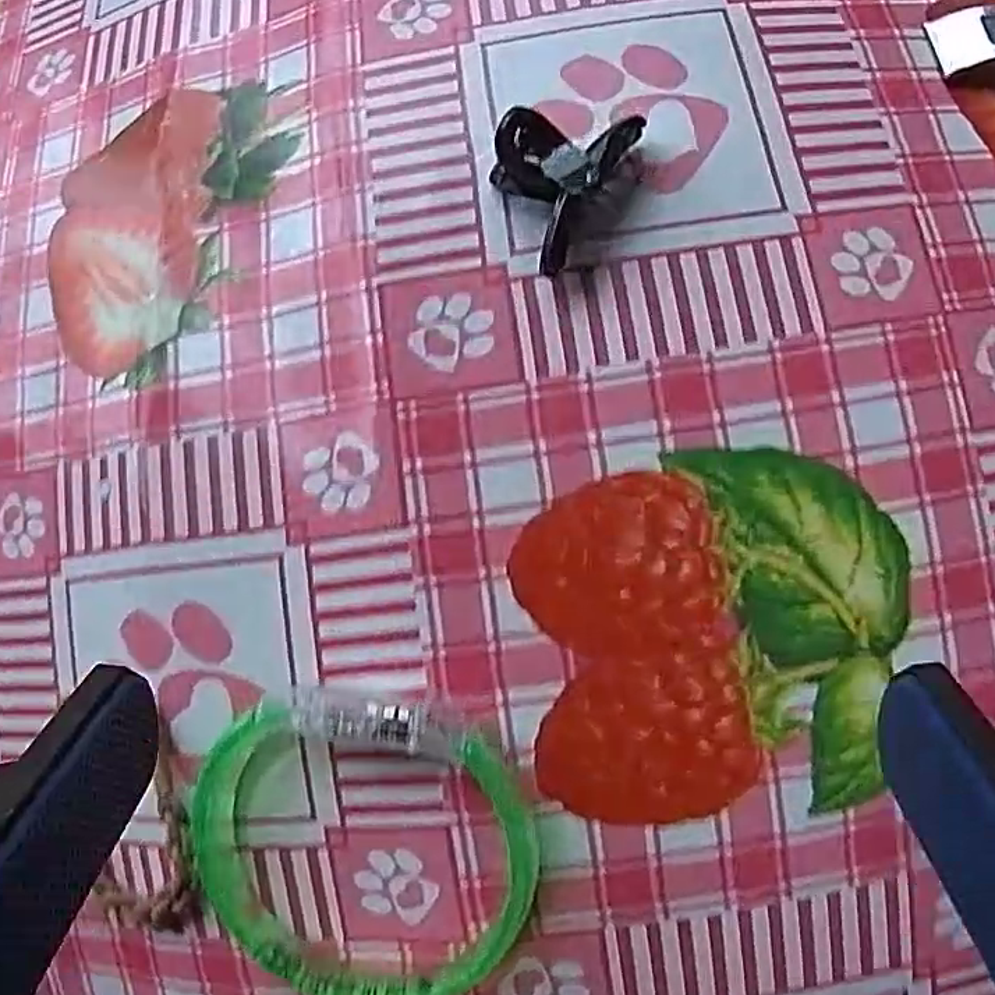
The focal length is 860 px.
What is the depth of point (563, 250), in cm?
19.0
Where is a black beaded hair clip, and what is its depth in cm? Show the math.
Position in the image: (541, 167)
Endpoints: (559, 271), (569, 138)
Span in the image = √((569 - 559)² + (271 - 138)²) = 133 px
Actual span ≈ 3.0 cm
Depth = focal length · actual span / span in the image = 860 · 3.0 / 133 = 19.4 cm
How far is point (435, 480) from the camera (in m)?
0.191
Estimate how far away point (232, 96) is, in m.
0.224
